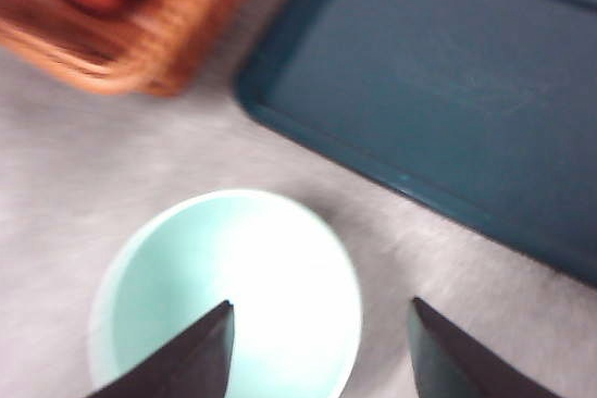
Moving forward 240mm along where it's aimed, does the hand stay short of the bowl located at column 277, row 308?
=> No
Moving forward 400mm along where it's aimed, does the hand stay short of the dark tray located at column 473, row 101?
=> No
Moving forward 500mm along where it's aimed, does the hand stay short of the basket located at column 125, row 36?
=> No
As viewed from the wrist camera, by how much is the basket above or below the gripper's line? I need it in millimeters. A rough figure will do. Tell me briefly.
=> That's 53mm up, gripper frame.
